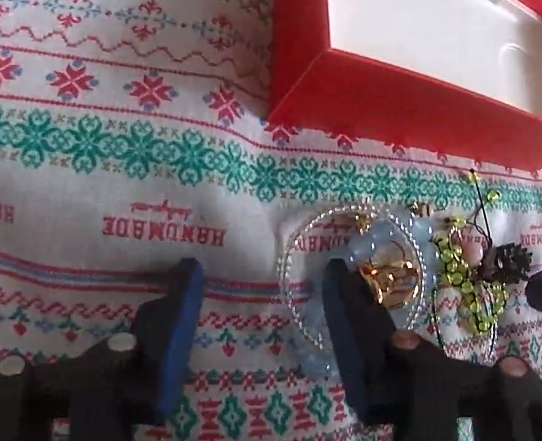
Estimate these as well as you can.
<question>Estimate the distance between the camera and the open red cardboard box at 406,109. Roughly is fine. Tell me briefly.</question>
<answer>Roughly 5 in from the viewpoint.</answer>
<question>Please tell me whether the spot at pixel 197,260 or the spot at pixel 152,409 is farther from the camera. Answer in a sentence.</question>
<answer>The spot at pixel 197,260 is more distant.</answer>
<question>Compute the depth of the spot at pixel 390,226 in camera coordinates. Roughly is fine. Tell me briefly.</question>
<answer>Depth: 6 in.</answer>
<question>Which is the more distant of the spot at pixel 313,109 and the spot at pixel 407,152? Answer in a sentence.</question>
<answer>The spot at pixel 407,152 sits farther back.</answer>
